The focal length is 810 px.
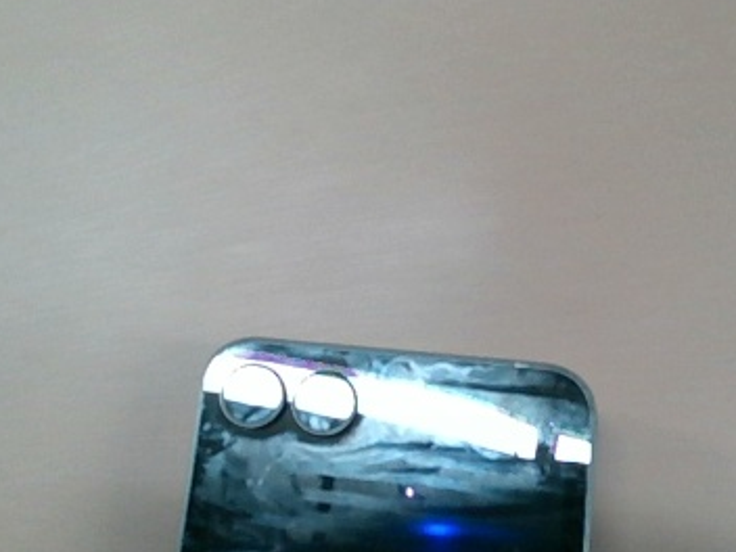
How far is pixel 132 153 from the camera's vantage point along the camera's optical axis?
18.8 centimetres

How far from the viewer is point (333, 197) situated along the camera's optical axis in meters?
0.186

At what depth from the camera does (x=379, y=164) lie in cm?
18.7

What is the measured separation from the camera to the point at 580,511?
14.0cm

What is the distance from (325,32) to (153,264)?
0.066 m

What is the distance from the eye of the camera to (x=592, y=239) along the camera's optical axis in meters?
0.183

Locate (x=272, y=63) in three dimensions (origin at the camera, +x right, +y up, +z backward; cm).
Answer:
(-2.1, 4.8, -19.1)

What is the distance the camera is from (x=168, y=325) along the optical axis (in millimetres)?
181

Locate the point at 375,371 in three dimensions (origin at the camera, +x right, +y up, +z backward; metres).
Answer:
(0.002, -0.018, -0.150)

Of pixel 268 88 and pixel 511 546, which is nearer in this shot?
pixel 511 546

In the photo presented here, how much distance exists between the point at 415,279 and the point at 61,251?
0.078m

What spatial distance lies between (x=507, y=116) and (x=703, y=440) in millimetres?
87

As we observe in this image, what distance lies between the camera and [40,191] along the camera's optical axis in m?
0.187

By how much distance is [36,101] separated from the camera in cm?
19.0

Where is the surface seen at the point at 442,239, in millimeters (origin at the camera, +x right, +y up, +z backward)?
(17, 8, -184)

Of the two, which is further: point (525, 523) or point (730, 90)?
point (730, 90)

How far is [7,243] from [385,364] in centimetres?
9.2

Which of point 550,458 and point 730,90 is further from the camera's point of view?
point 730,90

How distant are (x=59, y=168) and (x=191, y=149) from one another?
0.096ft

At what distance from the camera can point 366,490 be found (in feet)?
0.478

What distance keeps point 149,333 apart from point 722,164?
136 millimetres
